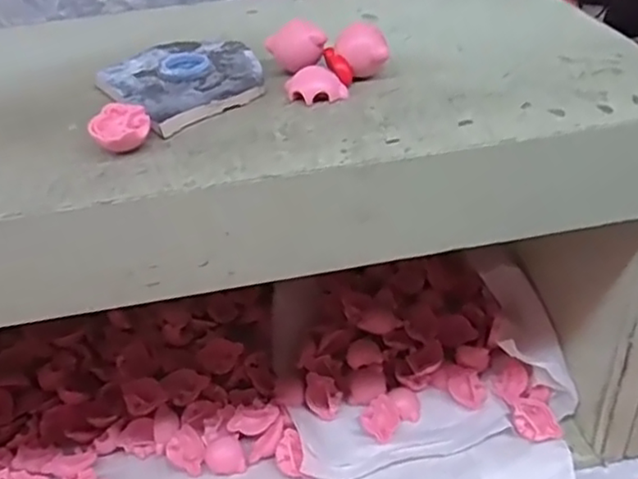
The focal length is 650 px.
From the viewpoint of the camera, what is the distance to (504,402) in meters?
0.502

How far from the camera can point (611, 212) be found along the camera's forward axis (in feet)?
1.134

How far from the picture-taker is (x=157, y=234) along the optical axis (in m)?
0.303

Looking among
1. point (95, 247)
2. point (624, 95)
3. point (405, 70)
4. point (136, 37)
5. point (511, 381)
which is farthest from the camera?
point (511, 381)

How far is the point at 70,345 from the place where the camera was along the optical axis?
558 mm

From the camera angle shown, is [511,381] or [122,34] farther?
[511,381]

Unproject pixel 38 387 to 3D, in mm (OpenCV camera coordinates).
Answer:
(-231, 122, 538)

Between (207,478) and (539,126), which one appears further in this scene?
(207,478)

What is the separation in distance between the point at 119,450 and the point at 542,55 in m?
0.406

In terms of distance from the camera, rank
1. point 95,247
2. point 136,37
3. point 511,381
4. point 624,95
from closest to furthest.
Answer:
point 95,247, point 624,95, point 136,37, point 511,381

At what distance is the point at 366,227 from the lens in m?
0.325

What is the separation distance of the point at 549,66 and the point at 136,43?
0.262 m

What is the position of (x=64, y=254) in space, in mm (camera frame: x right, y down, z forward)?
(-117, 7, 299)

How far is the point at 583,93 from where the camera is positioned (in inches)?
13.26

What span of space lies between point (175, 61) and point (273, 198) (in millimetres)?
135

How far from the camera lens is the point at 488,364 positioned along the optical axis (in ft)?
1.743

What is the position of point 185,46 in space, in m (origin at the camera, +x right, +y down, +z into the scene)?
(-0.084, -0.122, 0.413)

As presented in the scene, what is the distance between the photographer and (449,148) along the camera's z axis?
30.8 cm

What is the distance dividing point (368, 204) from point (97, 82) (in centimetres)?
18.2

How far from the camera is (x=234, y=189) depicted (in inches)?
11.70

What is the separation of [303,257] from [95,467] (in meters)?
0.284

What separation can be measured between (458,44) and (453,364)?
0.852 ft

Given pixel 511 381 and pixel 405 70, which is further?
pixel 511 381
